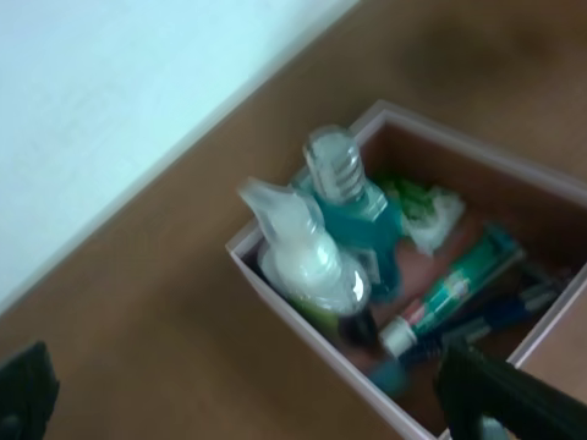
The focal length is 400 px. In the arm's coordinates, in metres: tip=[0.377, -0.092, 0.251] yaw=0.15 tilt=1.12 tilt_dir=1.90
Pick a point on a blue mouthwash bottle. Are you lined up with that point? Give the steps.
Blue mouthwash bottle: pixel (361, 214)
Spot straight below the gripper: below the image
Error right in the image: about 0.031 m
Error up in the image: about 0.127 m
Image right, in the arm's axes = (cos(yaw), sin(yaw)) = (cos(0.15), sin(0.15)) = (0.989, 0.149)
Image up, in the arm's axes = (-sin(yaw), cos(yaw)) = (-0.149, 0.989)
Move = error right * image right + error up * image up = 0.031 * (0.989, 0.149) + 0.127 * (-0.149, 0.989) = (0.012, 0.130) m
Target = tip + move = (0.377, -0.092) + (0.012, 0.130) = (0.389, 0.038) m
Length of the move = sqrt(0.012^2 + 0.130^2) = 0.131 m
Lined up (within 0.02 m)? 0.131 >= 0.02, so no
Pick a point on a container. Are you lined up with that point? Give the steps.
Container: pixel (568, 221)
Spot straight below the gripper: below the image
Error right in the image: about 0.173 m
Error up in the image: about 0.143 m
Image right, in the arm's axes = (cos(yaw), sin(yaw)) = (cos(0.15), sin(0.15)) = (0.989, 0.149)
Image up, in the arm's axes = (-sin(yaw), cos(yaw)) = (-0.149, 0.989)
Move = error right * image right + error up * image up = 0.173 * (0.989, 0.149) + 0.143 * (-0.149, 0.989) = (0.150, 0.167) m
Target = tip + move = (0.377, -0.092) + (0.150, 0.167) = (0.527, 0.075) m
Length of the move = sqrt(0.150^2 + 0.167^2) = 0.224 m
Lined up (within 0.02 m)? 0.224 >= 0.02, so no
